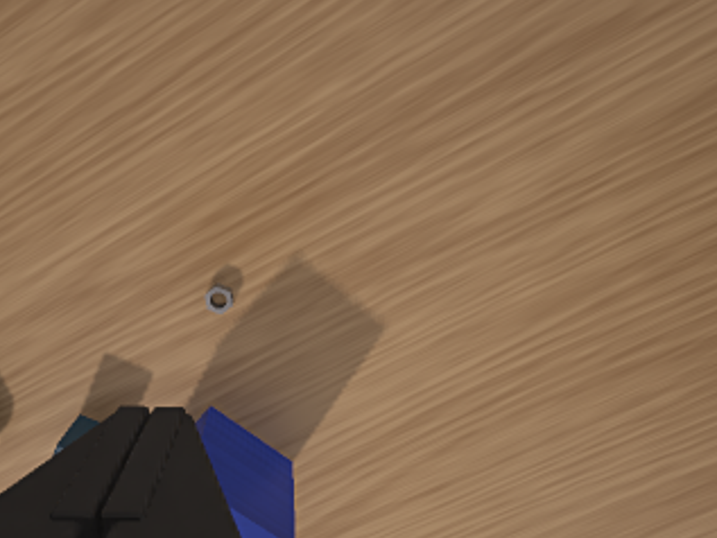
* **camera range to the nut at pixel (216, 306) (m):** 0.161
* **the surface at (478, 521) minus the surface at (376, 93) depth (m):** 0.055
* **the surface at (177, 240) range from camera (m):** 0.155
